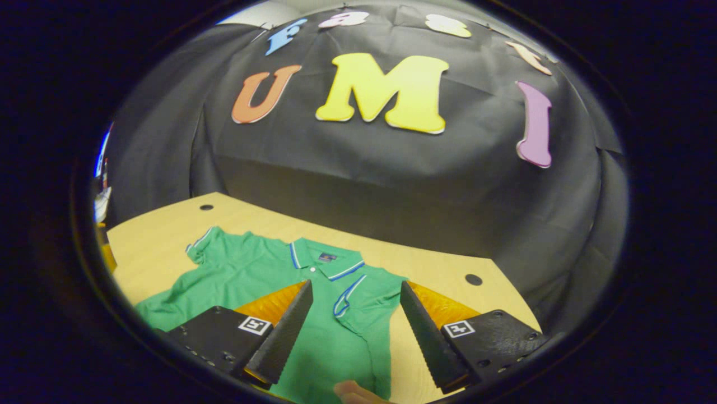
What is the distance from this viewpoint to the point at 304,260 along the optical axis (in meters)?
0.346

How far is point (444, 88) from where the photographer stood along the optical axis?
0.344 metres

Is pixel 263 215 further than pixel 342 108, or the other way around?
pixel 263 215

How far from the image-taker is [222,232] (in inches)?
14.08

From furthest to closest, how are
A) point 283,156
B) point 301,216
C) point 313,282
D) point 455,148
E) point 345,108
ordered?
1. point 301,216
2. point 283,156
3. point 345,108
4. point 455,148
5. point 313,282

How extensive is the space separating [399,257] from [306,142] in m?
0.431

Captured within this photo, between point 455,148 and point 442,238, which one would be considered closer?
point 455,148

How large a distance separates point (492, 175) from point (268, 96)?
768 mm

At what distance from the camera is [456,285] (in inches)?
13.13

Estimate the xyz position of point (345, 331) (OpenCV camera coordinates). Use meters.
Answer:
(-0.020, 0.205, 0.200)

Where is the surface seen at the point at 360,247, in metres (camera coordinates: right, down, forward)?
(0.002, 0.119, 0.457)

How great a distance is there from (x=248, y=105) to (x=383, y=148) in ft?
1.866

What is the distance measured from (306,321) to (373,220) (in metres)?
0.337

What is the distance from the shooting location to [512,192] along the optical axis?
355 mm

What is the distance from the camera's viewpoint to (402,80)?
367 mm

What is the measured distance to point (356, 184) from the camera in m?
0.451

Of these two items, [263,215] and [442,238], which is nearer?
[442,238]

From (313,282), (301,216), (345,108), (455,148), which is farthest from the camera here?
(301,216)

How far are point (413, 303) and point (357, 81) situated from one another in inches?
22.26

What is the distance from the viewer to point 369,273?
13.54 inches

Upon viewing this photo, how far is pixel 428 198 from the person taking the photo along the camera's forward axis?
426mm

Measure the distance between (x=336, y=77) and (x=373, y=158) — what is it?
329 millimetres

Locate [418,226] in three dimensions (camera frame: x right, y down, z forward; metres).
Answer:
(0.158, 0.060, 0.465)
